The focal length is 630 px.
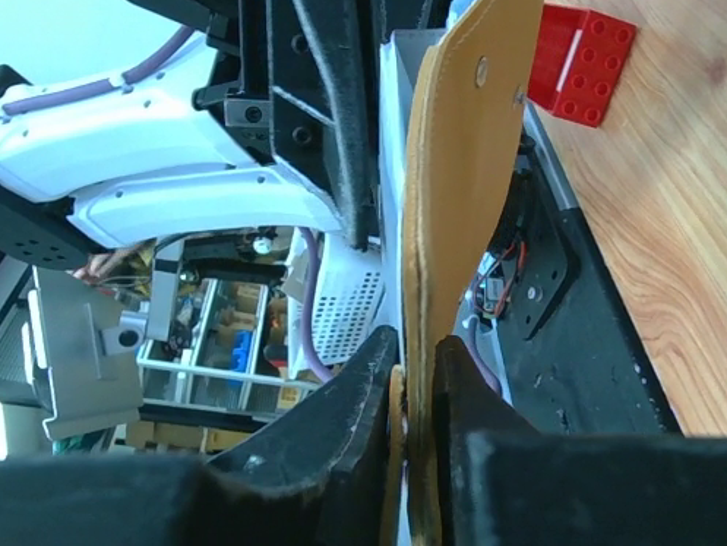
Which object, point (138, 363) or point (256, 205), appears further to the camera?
point (138, 363)

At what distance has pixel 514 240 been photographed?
1.445 feet

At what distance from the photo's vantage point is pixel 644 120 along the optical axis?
0.328m

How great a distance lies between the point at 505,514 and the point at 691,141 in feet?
0.996

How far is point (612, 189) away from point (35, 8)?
0.618m

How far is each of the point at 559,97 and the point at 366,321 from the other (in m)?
0.611

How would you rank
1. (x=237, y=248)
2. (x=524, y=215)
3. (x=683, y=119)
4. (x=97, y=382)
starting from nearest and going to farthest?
(x=683, y=119) → (x=524, y=215) → (x=97, y=382) → (x=237, y=248)

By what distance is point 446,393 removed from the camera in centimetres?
9.9

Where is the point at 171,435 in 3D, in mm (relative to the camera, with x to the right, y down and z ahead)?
(-1392, 1198, 4858)

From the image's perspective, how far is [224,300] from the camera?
4.599 meters

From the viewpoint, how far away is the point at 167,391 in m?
4.434

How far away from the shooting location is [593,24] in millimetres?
348

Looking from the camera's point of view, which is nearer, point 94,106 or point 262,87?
point 262,87

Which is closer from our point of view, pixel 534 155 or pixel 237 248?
pixel 534 155

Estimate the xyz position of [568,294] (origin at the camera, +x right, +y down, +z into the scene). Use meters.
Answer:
(0.126, 0.013, 0.374)

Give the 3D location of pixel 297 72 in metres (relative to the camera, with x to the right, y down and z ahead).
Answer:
(-0.020, -0.064, 0.205)

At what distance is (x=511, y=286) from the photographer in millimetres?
445

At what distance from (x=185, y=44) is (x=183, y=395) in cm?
430.0

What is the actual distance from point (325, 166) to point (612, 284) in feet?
0.664

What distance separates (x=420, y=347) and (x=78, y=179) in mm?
379

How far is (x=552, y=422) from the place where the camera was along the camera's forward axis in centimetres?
35.8

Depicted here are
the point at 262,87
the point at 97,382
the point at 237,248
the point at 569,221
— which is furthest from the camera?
the point at 237,248

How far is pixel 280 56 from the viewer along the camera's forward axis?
204 millimetres
